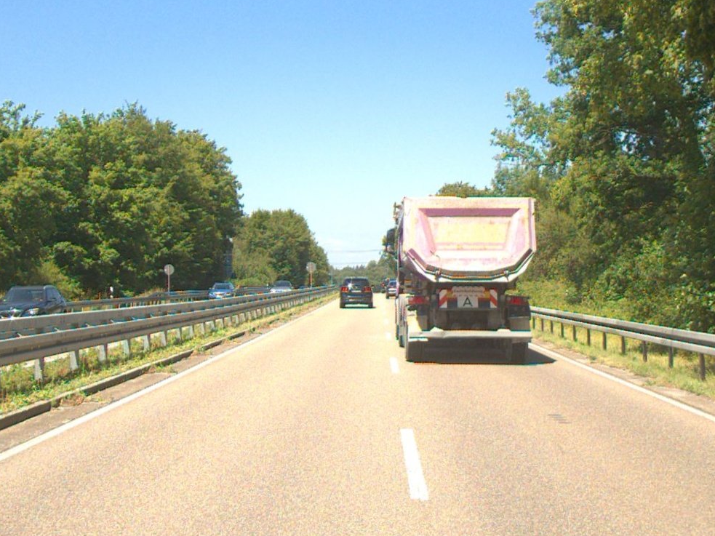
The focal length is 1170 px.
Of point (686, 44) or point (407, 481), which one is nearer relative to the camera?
point (407, 481)

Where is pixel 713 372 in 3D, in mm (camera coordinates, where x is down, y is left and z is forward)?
(1654, -5903, 19400)

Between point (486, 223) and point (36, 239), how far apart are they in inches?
1663

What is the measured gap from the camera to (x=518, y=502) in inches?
329

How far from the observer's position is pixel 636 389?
57.3 ft

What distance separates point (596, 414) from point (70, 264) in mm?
61162

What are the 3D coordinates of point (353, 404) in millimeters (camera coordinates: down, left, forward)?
(1687, 52, 15230)

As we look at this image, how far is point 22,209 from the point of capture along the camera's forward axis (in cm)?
5902

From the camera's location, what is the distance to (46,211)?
2379 inches

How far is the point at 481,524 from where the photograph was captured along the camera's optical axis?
757 centimetres

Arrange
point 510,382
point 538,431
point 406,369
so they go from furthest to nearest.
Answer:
point 406,369 > point 510,382 > point 538,431

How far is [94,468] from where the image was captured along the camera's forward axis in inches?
387

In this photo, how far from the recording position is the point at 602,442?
38.1ft

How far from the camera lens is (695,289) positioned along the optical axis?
24187 millimetres

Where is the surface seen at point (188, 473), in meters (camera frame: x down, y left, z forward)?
(1.61, 1.39, 9.64)

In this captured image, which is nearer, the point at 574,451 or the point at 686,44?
the point at 574,451

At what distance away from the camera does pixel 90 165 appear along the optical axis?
7701 cm

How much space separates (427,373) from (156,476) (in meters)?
11.9

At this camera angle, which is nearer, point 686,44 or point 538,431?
point 538,431

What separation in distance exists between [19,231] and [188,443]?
177 feet

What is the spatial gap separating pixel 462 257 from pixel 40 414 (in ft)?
31.4

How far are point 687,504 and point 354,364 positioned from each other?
48.0ft

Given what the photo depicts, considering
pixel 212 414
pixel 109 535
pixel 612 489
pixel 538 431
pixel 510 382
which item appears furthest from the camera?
pixel 510 382
